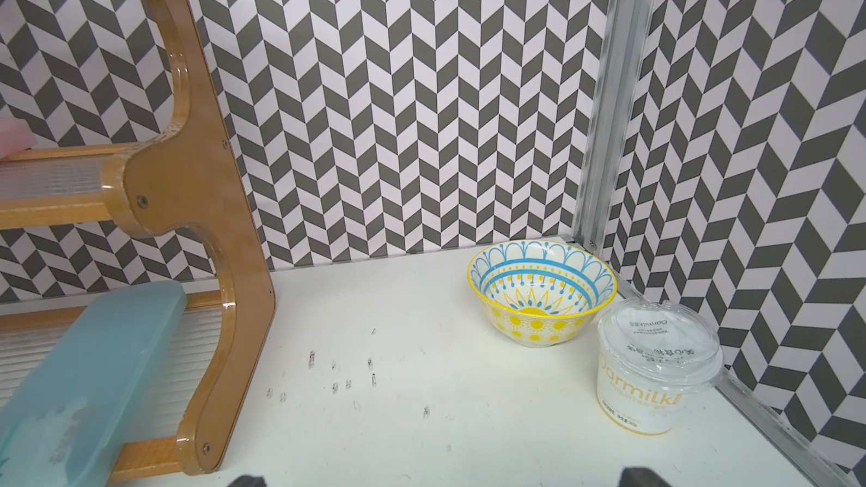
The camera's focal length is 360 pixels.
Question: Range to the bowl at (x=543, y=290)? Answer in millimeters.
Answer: ~363 mm

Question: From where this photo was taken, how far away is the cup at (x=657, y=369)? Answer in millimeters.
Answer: ~223 mm

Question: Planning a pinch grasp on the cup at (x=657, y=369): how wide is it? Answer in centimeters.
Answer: ~8.7 cm

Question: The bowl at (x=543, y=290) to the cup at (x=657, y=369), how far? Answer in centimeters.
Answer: ~14.6 cm

